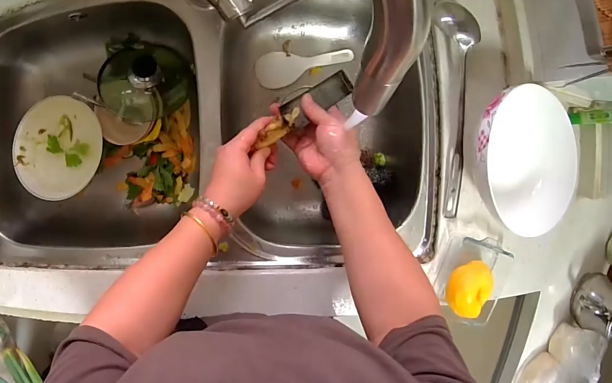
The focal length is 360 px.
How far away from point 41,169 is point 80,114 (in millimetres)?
129

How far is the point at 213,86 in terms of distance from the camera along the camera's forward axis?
0.471 m

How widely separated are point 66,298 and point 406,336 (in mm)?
500

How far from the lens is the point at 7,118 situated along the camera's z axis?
1.657 ft

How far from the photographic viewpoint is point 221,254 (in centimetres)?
49.6

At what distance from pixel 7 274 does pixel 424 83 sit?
732 mm

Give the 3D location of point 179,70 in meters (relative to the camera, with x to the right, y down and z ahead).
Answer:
(-0.215, -0.220, 0.589)

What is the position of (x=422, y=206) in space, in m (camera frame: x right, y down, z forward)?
(0.184, 0.021, 0.542)

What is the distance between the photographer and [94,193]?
23.30 inches

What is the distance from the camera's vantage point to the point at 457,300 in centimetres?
49.0

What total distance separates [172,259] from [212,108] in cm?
22.5

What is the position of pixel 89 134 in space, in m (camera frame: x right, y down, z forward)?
(-0.360, -0.104, 0.525)

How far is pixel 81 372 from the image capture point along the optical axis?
226 mm

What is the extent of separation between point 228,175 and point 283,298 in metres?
0.198

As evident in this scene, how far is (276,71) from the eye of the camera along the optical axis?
2.009ft

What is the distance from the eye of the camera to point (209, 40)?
0.461 meters

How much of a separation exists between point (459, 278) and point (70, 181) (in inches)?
25.61

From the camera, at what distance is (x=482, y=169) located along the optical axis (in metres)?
0.430
